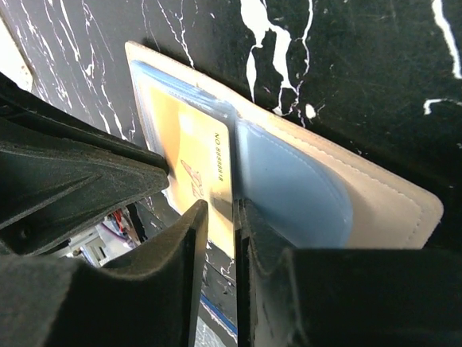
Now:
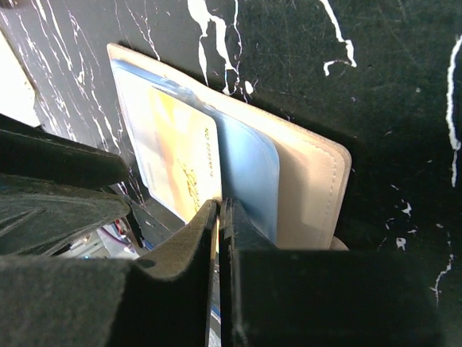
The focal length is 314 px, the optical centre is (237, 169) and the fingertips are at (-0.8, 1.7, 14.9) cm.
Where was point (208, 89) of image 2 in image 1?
[253, 106]
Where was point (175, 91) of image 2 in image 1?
[209, 104]
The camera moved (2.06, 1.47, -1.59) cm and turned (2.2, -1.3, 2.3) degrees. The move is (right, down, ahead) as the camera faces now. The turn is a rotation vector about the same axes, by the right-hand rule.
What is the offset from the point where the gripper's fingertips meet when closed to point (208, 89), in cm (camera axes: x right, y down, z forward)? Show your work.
Same point in image 1: (253, 106)
Lens distortion: small
Corrected for the turn = (253, 106) rotated by (-2.2, 1.3, -2.3) degrees = (258, 118)
Disparity in x = 258 − 208 = 50 px
Pixels from centre = 258 − 237 = 21 px
Depth = (focal length × move right − pixels from centre × move ahead) ÷ disparity = (314 × 2.06 − 21 × (-1.59)) ÷ 50 = (646.84 − (-33.39)) ÷ 50 = 680.23 ÷ 50 = 13.6 cm
Right of the camera = (x − centre x) × depth ÷ focal length = (208 − 237) × 13.6 ÷ 314 = -1.3 cm
Down from the camera = (y − centre y) × depth ÷ focal length = (89 − 169) × 13.6 ÷ 314 = -3.5 cm
From the fingertips = (right, down, depth) − fingertips = (-1.3, -3.5, 13.6) − (-0.8, 1.7, 14.9) = (-0.5, -5.2, -1.3) cm
If I closed now, would that point be between the fingertips? no
